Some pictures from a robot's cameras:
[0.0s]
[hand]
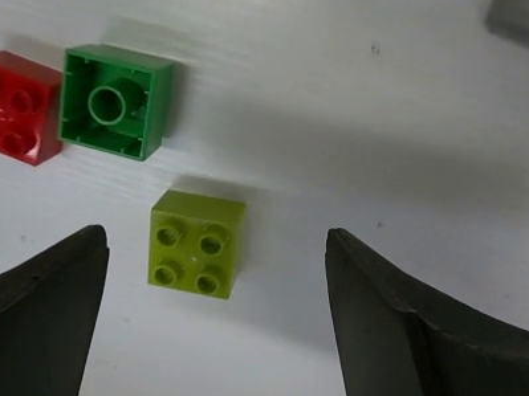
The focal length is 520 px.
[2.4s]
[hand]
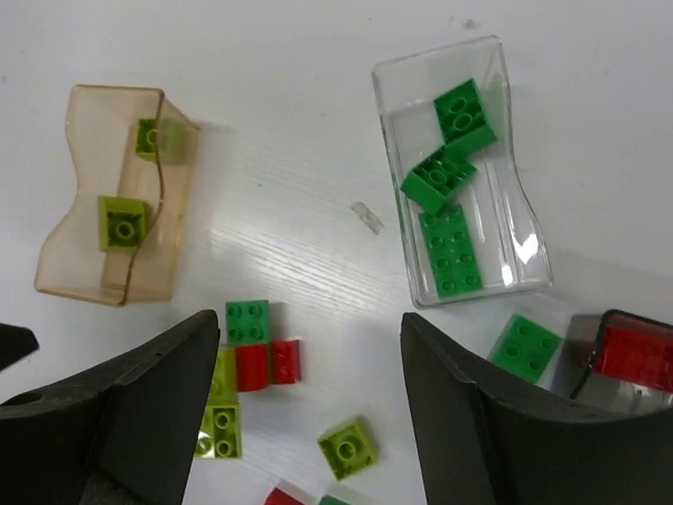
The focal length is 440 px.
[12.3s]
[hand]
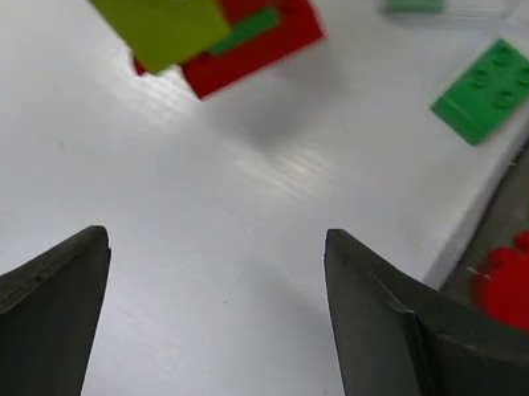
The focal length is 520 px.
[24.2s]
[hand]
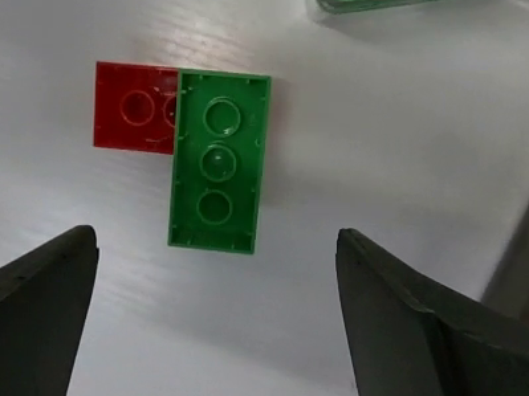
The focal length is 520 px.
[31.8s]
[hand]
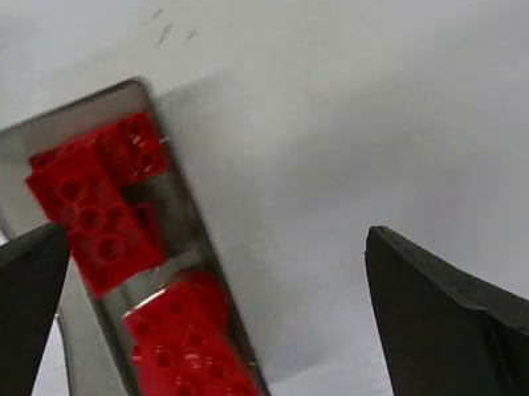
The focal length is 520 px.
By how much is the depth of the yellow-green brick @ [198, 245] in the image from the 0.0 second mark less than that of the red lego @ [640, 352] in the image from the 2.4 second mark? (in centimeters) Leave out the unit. 9
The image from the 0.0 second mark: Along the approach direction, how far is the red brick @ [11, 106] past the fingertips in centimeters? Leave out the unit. 5
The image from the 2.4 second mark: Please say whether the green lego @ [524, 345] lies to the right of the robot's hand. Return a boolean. true
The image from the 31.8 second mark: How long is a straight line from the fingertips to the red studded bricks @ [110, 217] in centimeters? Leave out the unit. 10
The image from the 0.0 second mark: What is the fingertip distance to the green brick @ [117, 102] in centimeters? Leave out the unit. 6
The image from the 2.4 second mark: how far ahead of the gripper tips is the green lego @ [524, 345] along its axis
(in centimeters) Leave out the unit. 7
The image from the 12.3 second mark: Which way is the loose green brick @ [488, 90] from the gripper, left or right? right
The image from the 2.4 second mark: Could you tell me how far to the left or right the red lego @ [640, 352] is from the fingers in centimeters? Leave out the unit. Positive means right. +20
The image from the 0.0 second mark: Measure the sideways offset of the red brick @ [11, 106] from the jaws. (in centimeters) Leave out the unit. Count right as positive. -7
